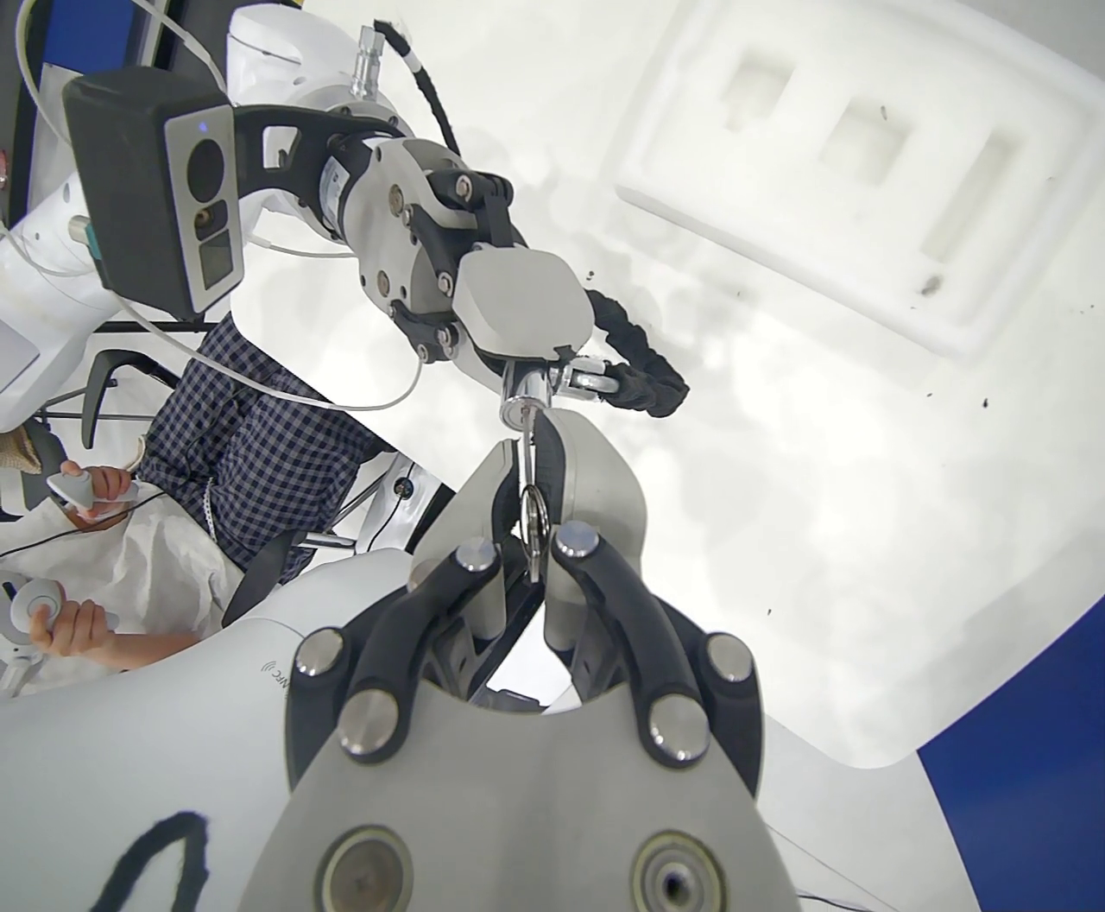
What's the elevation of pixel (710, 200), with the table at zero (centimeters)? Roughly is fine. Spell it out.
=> Four centimetres
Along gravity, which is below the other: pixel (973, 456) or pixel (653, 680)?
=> Pixel (973, 456)
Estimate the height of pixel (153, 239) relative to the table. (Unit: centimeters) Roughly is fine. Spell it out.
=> Thirty-three centimetres
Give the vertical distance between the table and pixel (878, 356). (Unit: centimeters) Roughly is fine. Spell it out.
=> Zero centimetres
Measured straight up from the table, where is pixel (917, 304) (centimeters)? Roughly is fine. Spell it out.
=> Three centimetres
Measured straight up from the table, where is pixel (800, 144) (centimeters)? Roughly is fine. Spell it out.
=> Three centimetres
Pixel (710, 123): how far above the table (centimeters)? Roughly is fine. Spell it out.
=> Three centimetres
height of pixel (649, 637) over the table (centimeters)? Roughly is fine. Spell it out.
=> Thirty-five centimetres
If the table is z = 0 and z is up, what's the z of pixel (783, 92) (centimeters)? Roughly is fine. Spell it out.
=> Three centimetres
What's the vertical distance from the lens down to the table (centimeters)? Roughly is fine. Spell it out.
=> Forty-two centimetres
